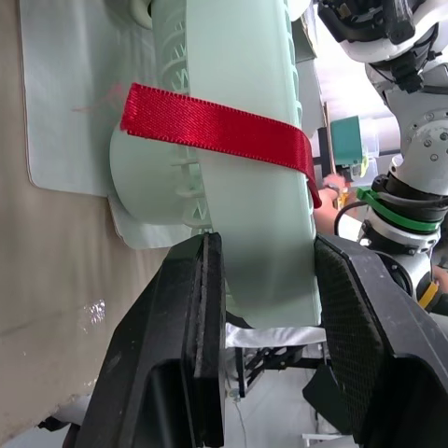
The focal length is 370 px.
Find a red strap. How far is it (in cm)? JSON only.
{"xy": [157, 114], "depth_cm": 7.9}
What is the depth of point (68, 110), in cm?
12.8
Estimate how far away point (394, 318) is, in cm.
6.2
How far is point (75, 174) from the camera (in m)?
0.129
